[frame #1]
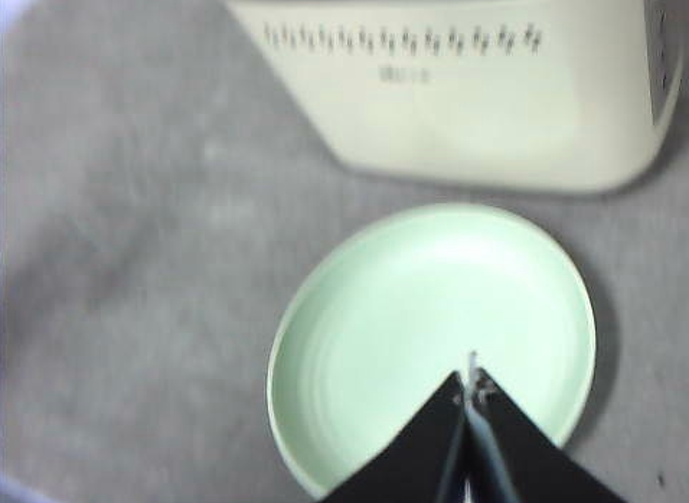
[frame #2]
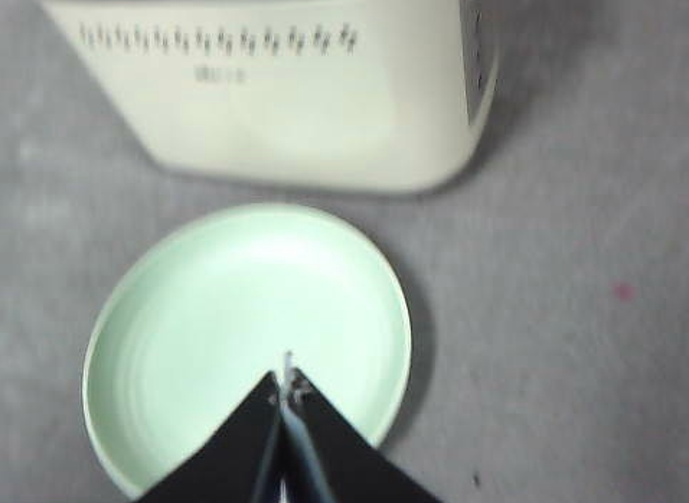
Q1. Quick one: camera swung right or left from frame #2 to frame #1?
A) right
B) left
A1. B

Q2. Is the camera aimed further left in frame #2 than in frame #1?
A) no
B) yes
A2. A

